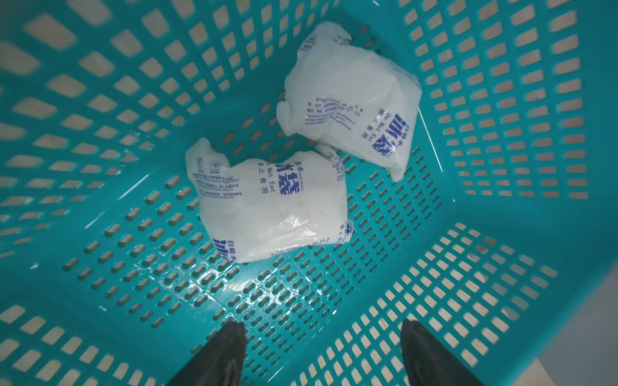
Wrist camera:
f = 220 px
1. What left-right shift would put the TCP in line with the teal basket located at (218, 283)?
Should be 7.5 cm to the left.
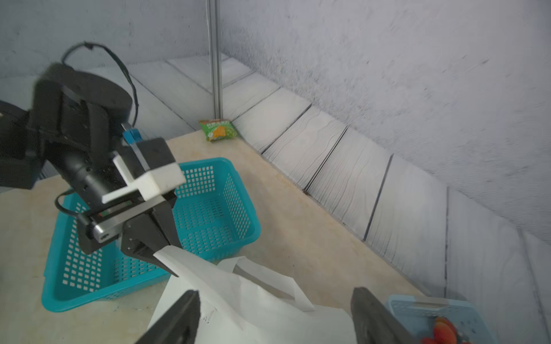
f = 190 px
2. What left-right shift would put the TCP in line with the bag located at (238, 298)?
Should be 3.9 cm to the left.
